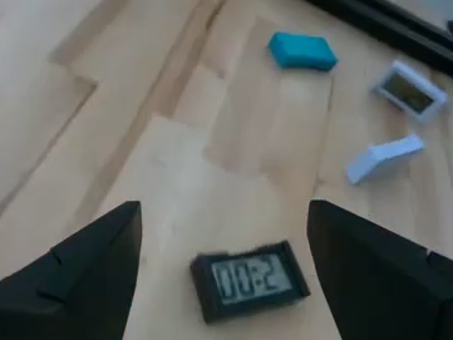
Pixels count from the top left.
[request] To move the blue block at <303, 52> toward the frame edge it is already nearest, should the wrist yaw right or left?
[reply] Left
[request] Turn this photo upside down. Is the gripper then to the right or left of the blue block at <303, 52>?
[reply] Right
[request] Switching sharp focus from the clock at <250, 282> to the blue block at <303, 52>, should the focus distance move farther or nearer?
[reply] Farther
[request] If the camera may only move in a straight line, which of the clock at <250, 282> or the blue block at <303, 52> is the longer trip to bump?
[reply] The blue block
